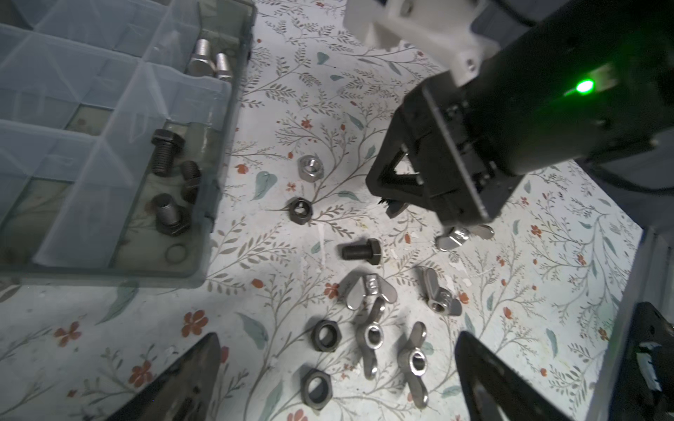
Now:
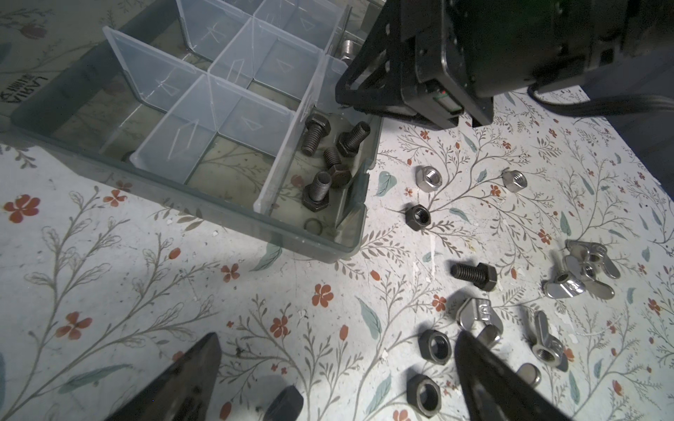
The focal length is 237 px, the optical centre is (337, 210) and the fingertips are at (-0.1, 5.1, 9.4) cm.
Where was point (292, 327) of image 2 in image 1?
[158, 370]
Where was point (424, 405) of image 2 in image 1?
[315, 399]
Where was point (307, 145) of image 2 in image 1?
[156, 166]
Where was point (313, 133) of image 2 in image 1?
[161, 151]
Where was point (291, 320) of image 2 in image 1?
[155, 363]
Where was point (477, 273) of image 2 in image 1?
[363, 250]
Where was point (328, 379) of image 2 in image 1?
[207, 410]
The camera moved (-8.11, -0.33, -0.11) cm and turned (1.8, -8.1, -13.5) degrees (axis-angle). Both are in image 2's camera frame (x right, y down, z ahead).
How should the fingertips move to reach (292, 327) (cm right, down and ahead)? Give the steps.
Same point in image 1: (158, 370)
Lens distortion: small
Corrected for the turn = (158, 370) rotated by (-1.8, 8.1, 13.5) degrees = (174, 325)
Parallax in x = 174 - 292 = -118 px
Pixels from centre = 174 - 337 = -163 px
Depth = (focal length × move right - pixels from centre × move ahead) / parallax = (237 × (-8.11) - (-163) × (-0.11)) / (-118) = (-1922.07 - 17.93) / (-118) = -1940 / (-118) = 16.4 cm
Right of the camera ≈ -3.1 cm
Down from the camera ≈ 7.6 cm
Offset = (right, down, depth) - fingertips = (-3.1, 7.6, 16.4) - (-0.1, 5.1, 9.4) = (-3.0, 2.5, 7.0) cm
Would the fingertips close on that exact spot? no
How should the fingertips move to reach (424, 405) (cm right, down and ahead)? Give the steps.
Same point in image 1: (315, 399)
Lens distortion: small
Corrected for the turn = (315, 399) rotated by (-1.8, 8.1, 13.5) degrees = (303, 402)
Parallax in x = 303 - 424 = -121 px
Pixels from centre = 303 - 337 = -34 px
Depth = (focal length × move right - pixels from centre × move ahead) / parallax = (237 × (-8.11) - (-34) × (-0.11)) / (-121) = (-1922.07 - 3.74) / (-121) = -1925.81 / (-121) = 15.9 cm
Right of the camera ≈ 5.8 cm
Down from the camera ≈ 12.2 cm
Offset = (right, down, depth) - fingertips = (5.8, 12.2, 15.9) - (-0.1, 5.1, 9.4) = (5.9, 7.1, 6.5) cm
Would the fingertips close on that exact spot? no
